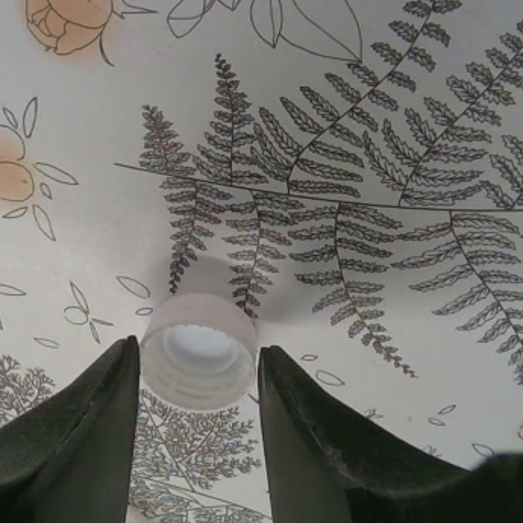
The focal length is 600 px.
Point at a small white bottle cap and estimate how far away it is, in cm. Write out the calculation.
Location: (199, 347)
Edge pixels: (199, 293), (199, 410)
Size in pixels = 410 - 293 = 117 px
Actual size: about 3.3 cm
Distance from the camera = focal length * actual size / size in pixels = 600 * 3.3 / 117 = 16.9 cm
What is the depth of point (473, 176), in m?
0.13
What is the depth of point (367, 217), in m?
0.14
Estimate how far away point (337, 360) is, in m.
0.16
